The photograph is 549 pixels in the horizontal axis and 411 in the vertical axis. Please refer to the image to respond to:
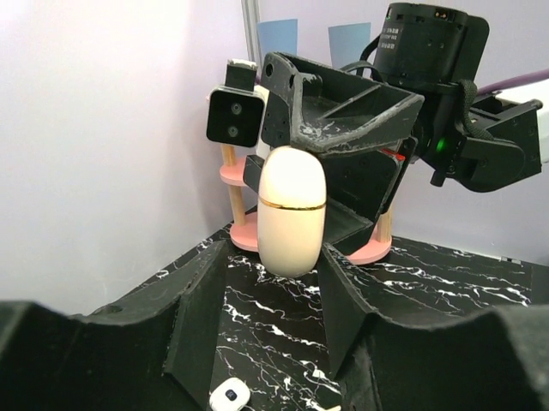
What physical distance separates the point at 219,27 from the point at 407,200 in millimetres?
614

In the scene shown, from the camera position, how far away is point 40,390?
3.8 cm

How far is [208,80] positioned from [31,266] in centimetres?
52.8

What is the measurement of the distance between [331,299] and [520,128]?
22.3cm

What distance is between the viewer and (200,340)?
10.1 centimetres

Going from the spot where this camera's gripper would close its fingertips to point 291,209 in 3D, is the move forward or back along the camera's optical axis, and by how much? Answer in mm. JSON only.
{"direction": "back", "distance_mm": 42}

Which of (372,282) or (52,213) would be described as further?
(52,213)

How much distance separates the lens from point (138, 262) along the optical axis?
733 millimetres

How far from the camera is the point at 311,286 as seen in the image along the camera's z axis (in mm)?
681

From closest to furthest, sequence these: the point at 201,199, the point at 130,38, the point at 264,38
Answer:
the point at 130,38 → the point at 264,38 → the point at 201,199

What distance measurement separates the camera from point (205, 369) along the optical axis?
0.108m

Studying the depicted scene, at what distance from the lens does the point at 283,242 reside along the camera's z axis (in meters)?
0.110

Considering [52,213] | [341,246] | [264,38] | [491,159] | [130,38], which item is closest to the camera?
[341,246]

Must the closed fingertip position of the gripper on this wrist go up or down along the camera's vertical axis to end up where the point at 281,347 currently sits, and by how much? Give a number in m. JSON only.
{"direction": "down", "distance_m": 0.212}

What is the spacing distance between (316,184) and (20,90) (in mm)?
580

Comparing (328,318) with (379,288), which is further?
(328,318)

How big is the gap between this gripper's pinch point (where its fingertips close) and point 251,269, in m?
0.619

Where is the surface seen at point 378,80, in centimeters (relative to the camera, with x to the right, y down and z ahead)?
(7.4, -9.2, 24.0)

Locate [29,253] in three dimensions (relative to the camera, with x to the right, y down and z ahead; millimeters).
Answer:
(-410, 75, 551)

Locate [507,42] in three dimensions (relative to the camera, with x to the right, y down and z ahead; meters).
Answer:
(0.418, -0.301, 0.597)

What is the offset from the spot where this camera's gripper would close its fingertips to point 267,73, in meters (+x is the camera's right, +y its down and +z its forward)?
(-0.003, -0.102, 0.055)

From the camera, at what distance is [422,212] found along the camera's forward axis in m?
0.808

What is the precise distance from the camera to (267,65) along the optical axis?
20.3 cm

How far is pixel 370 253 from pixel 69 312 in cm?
60.6

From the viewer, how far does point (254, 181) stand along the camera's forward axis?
0.231 meters

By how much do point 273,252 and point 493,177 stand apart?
21.5cm
